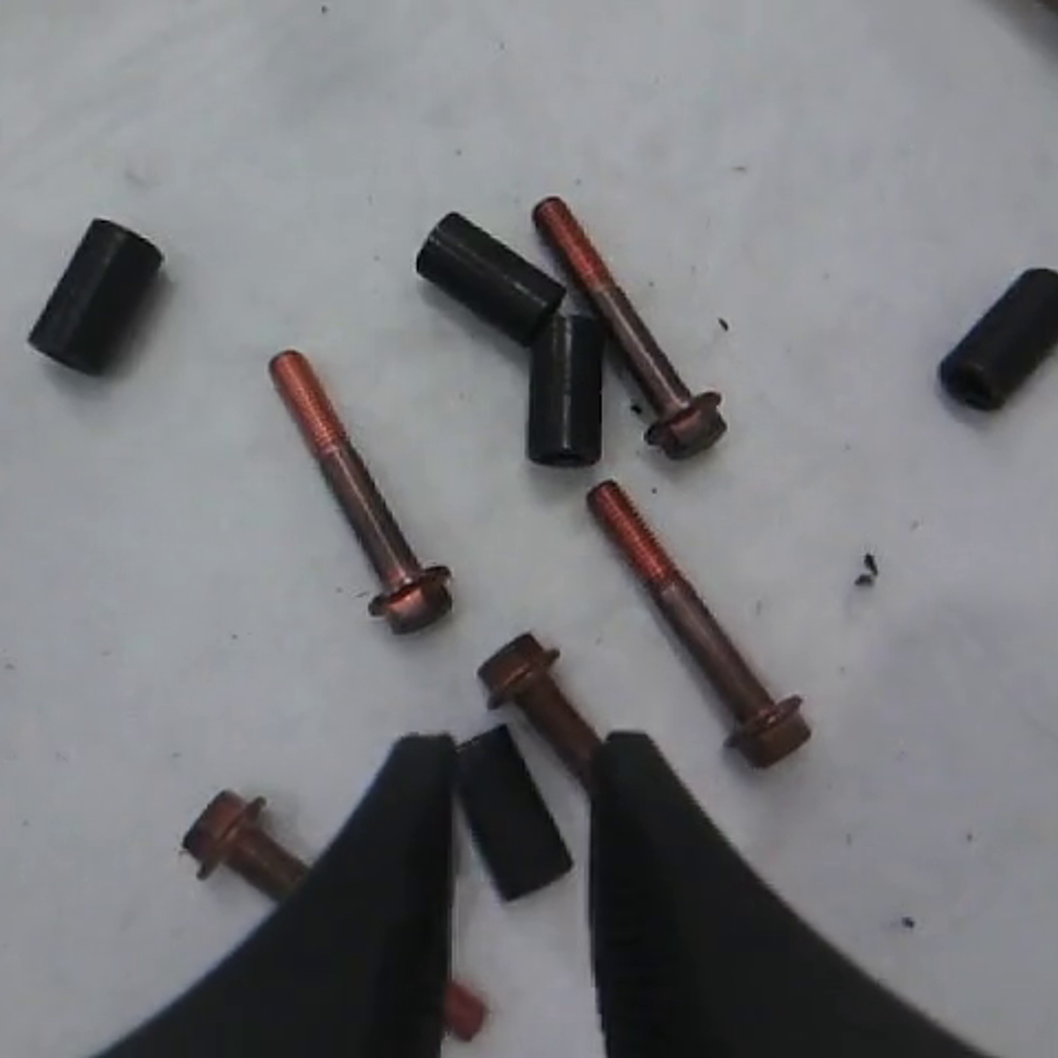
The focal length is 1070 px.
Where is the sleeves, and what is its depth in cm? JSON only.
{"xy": [93, 294], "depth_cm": 24.9}
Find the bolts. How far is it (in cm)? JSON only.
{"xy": [360, 492], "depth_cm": 24.5}
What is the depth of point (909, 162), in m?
0.28
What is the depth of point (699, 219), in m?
0.27
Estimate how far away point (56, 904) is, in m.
0.24
